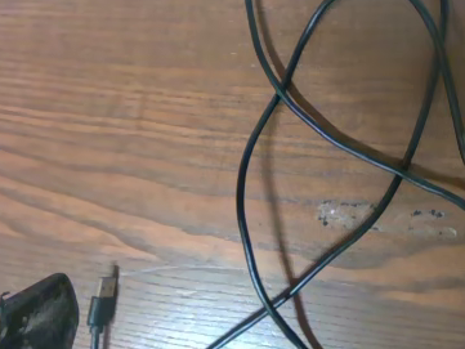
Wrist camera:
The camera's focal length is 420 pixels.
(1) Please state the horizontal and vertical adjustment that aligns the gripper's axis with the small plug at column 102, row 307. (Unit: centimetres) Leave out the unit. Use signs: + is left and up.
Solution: [11.3, -12.6]
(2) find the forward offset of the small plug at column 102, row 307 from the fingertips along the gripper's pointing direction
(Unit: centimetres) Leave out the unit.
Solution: 13.4
